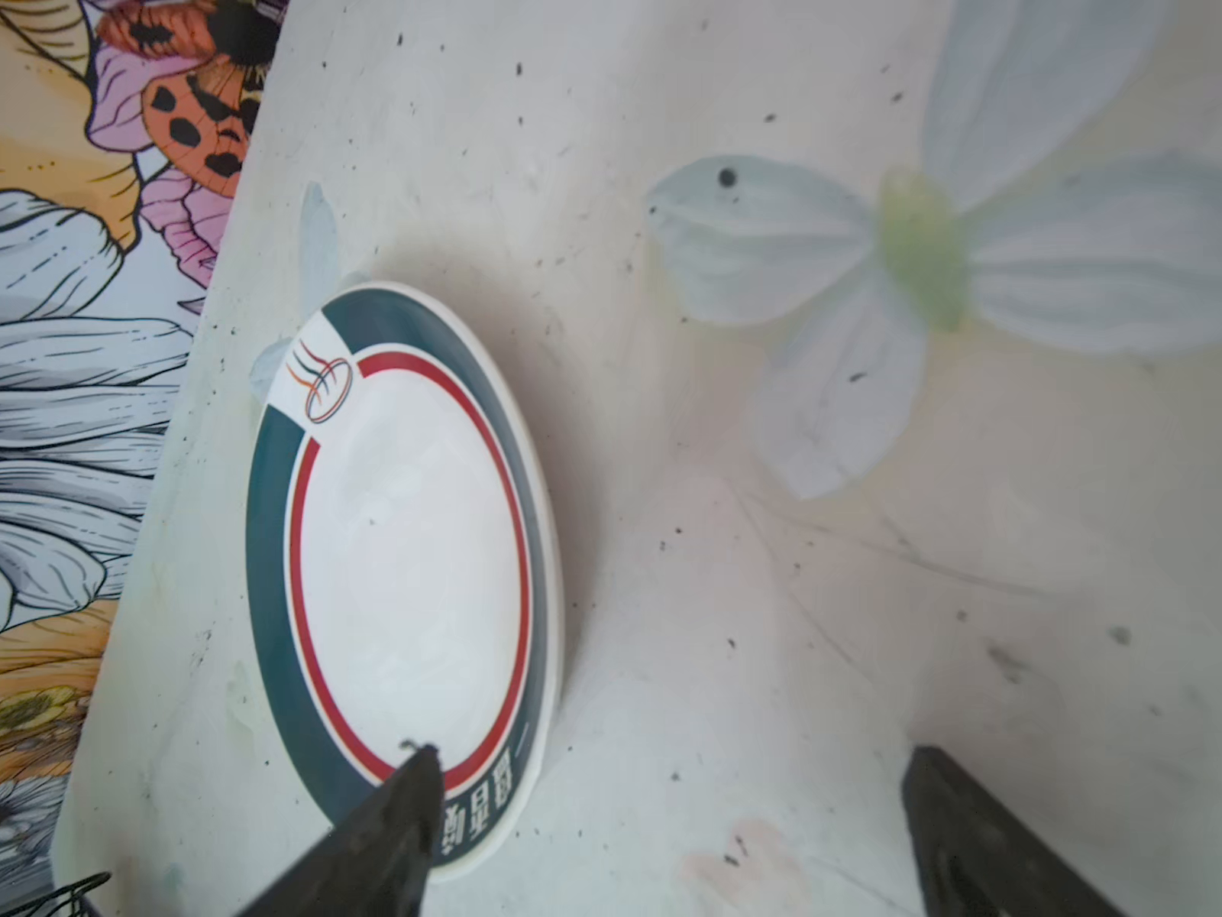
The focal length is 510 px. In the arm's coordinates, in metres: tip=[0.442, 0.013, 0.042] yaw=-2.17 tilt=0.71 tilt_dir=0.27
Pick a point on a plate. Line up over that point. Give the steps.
Plate: pixel (402, 542)
Spot straight below the gripper: (741, 711)
Offset right in the image ~ -0.128 m
Offset up in the image ~ 0.029 m
Image right, in the arm's axes = (cos(yaw), sin(yaw)) = (cos(-2.17), sin(-2.17)) = (-0.564, -0.826)
Image up, in the arm's axes = (-sin(yaw), cos(yaw)) = (0.826, -0.564)
Move = offset right * image right + offset up * image up = -0.128 * (-0.564, -0.826) + 0.029 * (0.826, -0.564) = (0.096, 0.089) m
Target = tip + move = (0.442, 0.013) + (0.096, 0.089) = (0.538, 0.102) m
Distance to move = sqrt(0.096**2 + 0.089**2) = 0.131 m
Lined up already (within 0.02 m)? 0.131 >= 0.02, so no
